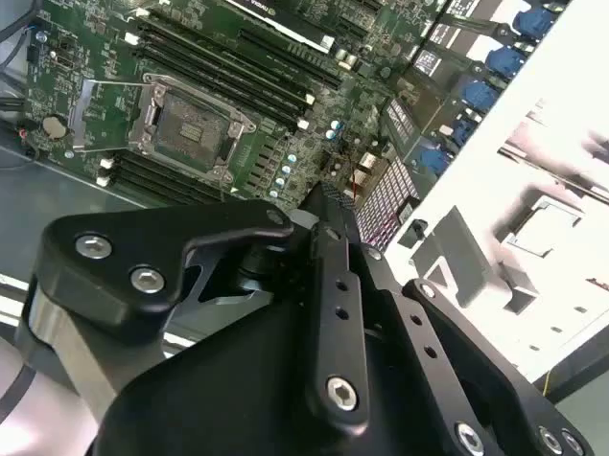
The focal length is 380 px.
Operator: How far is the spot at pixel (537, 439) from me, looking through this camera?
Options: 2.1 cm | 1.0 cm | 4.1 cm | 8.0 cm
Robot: 8.0 cm
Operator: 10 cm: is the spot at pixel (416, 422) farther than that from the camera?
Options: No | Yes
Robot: No
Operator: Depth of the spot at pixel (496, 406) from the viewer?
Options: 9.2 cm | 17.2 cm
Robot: 9.2 cm
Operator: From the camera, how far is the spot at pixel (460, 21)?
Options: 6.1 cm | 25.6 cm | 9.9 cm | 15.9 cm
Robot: 25.6 cm
